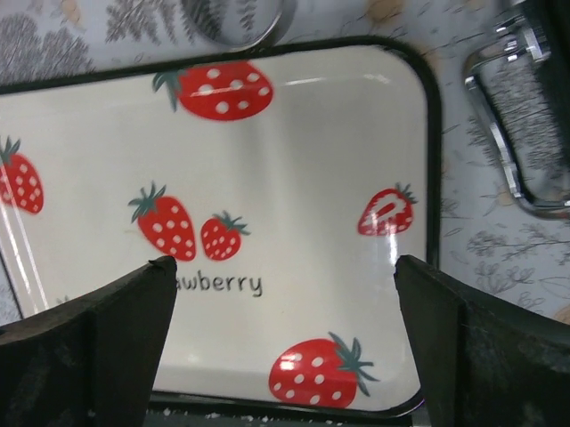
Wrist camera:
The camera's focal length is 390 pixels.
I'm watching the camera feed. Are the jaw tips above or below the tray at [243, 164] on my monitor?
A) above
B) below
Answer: B)
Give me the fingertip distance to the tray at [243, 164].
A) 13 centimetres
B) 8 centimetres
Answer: A)
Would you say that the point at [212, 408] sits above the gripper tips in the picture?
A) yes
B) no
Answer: B)
